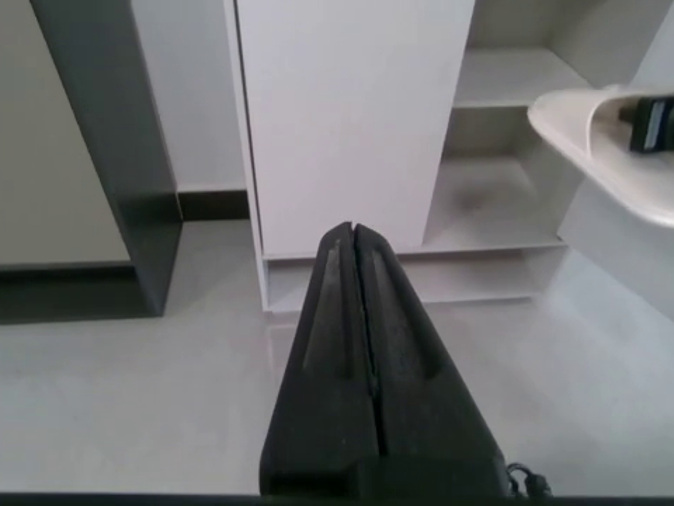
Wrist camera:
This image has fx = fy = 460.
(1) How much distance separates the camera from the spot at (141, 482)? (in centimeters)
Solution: Estimated at 54cm.
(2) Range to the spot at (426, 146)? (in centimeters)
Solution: 54cm or so.
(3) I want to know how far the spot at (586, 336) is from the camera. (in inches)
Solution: Its depth is about 29in.
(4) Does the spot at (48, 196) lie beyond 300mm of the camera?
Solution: yep
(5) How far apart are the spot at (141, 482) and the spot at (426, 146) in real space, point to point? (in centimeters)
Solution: I get 53cm.
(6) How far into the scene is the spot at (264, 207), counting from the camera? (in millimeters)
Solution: I'd estimate 576mm.
